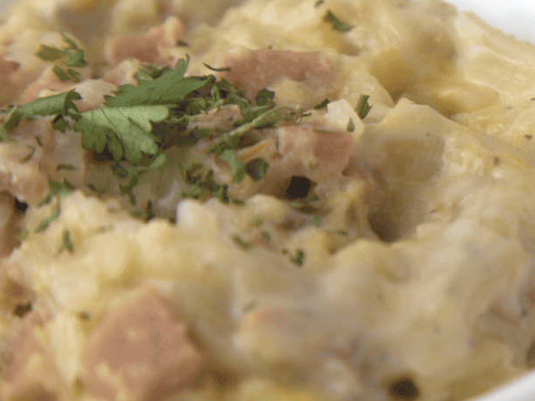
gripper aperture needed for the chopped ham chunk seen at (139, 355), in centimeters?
About 1.8 cm
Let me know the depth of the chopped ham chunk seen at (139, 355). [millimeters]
About 241 mm
